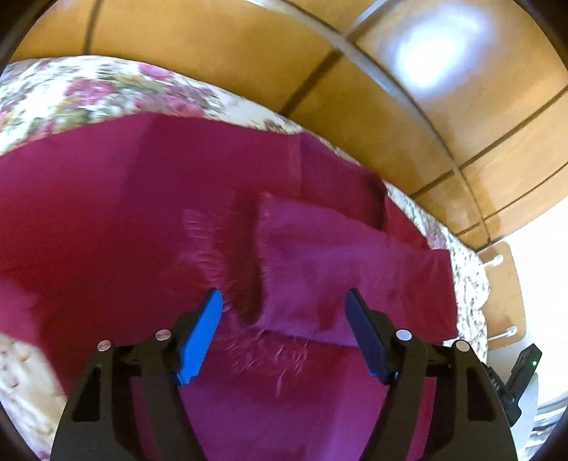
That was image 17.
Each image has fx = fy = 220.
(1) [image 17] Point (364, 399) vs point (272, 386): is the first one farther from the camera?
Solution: Yes.
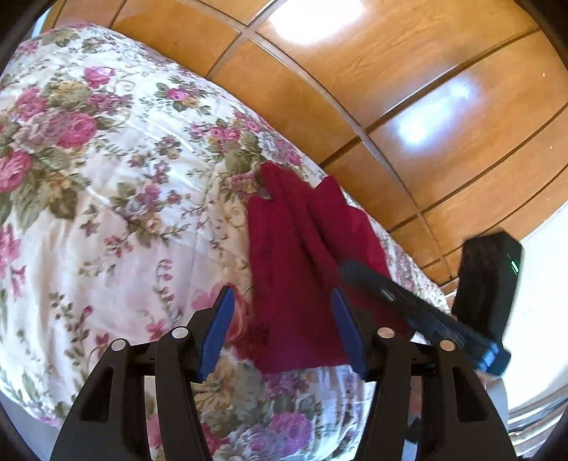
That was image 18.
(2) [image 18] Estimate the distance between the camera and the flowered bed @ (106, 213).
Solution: About 13.3 centimeters.
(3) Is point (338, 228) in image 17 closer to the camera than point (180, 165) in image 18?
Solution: Yes.
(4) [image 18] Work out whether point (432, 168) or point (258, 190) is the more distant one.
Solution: Point (432, 168).
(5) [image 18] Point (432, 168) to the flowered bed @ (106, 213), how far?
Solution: About 76.3 centimeters.
